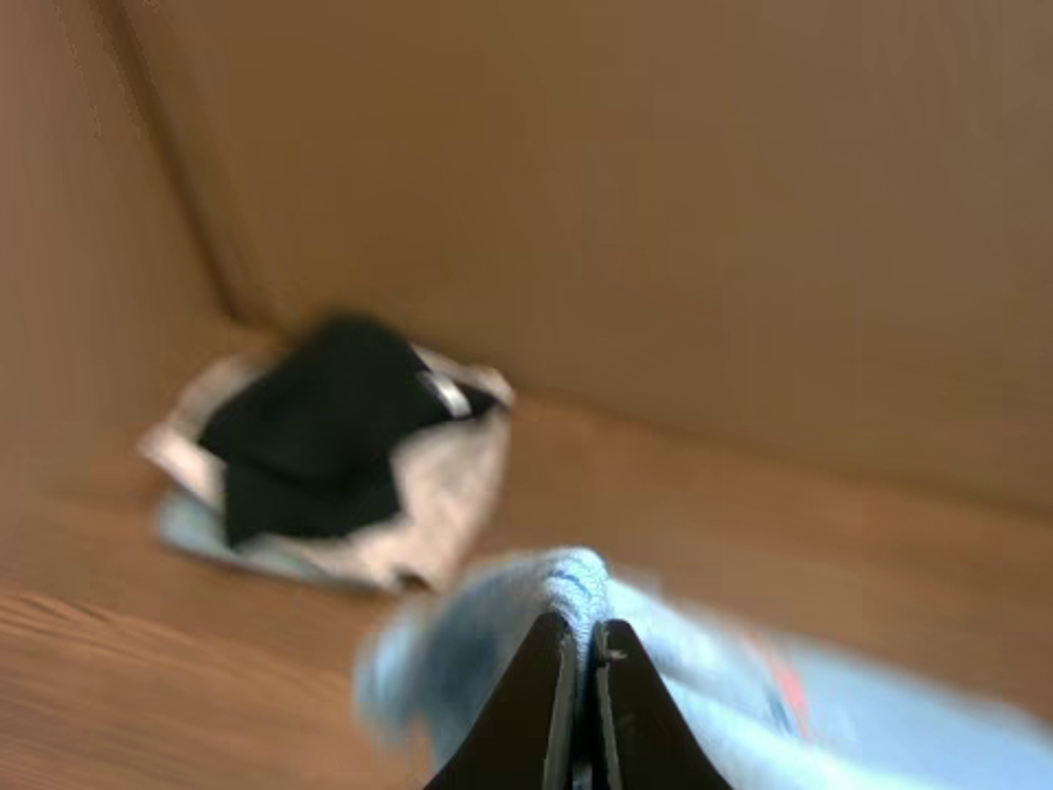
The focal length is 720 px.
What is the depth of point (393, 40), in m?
0.56
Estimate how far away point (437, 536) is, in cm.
68.4
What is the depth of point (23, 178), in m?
0.59
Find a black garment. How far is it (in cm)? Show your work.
Pixel: (306, 435)
Opposite edges: (226, 527), (425, 365)
Size in pixels = sqrt((425 - 226)**2 + (527 - 365)**2) = 257 px
Actual size ~ 22.3 cm
Distance = focal length * actual size / size in pixels = 720 * 22.3 / 257 = 62.5 cm
